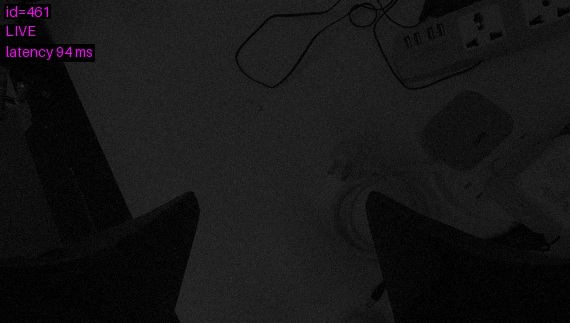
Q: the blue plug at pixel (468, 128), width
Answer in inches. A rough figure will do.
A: 3 inches
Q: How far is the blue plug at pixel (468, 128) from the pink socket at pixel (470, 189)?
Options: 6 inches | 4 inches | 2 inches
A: 2 inches
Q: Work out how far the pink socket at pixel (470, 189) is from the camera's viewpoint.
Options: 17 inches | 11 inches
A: 11 inches
